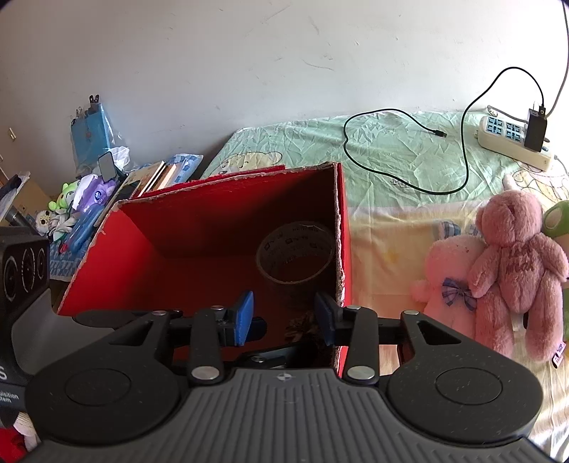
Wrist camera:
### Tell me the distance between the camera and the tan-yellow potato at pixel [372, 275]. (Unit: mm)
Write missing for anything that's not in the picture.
missing

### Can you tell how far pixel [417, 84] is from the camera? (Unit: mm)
461 millimeters

